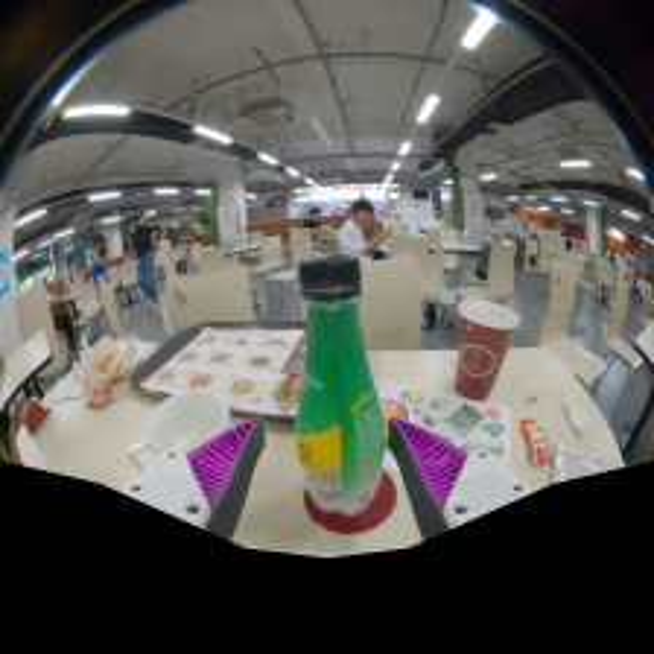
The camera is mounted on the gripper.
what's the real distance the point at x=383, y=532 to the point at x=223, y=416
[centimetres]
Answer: 18.6 cm.
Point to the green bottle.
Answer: x=337, y=395
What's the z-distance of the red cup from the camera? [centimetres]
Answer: 27.3 cm.
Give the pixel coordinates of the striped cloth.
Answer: Striped cloth not found.
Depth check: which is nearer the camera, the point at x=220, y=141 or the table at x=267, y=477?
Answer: The table at x=267, y=477.
